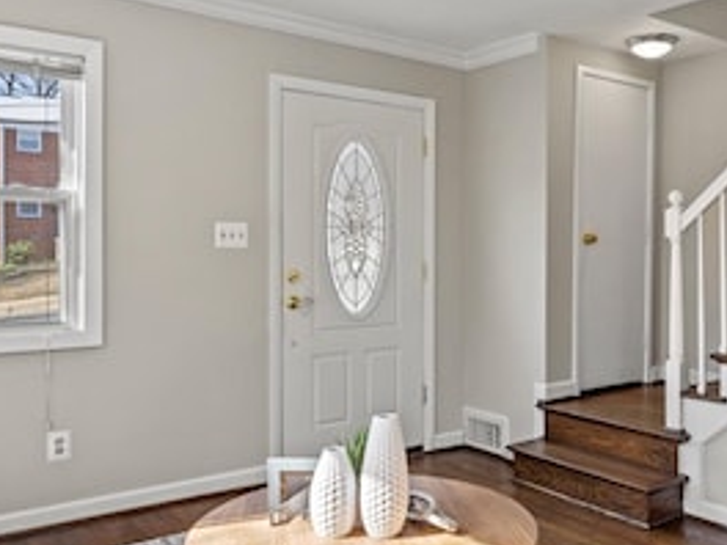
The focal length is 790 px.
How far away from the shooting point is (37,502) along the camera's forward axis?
3.59 meters

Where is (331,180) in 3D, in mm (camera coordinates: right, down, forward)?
(-142, -494, 4297)

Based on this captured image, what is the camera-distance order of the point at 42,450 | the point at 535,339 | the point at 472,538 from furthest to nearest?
the point at 535,339, the point at 42,450, the point at 472,538

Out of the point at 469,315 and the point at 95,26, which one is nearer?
the point at 95,26

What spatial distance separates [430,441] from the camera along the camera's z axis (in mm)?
4695

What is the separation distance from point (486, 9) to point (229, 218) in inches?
64.3

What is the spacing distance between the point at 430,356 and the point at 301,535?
2562 mm

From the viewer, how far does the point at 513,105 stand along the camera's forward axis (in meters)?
4.45

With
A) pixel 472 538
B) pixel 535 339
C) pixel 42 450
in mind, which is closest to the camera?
pixel 472 538

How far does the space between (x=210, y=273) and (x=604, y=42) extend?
8.30ft

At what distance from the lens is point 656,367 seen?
15.7 ft

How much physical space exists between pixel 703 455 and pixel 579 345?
1146 millimetres

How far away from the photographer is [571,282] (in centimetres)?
439

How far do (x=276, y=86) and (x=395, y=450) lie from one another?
8.04 feet

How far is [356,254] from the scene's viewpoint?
14.5 ft

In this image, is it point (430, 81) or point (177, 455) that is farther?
point (430, 81)

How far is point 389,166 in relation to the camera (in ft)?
14.7

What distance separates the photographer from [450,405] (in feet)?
15.7

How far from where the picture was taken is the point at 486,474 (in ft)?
13.8

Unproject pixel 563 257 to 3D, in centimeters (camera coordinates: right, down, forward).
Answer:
(114, -9, 435)

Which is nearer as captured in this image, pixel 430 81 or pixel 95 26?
pixel 95 26

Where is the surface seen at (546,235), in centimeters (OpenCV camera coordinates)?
(102, -20, 425)

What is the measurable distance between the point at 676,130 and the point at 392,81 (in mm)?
1797
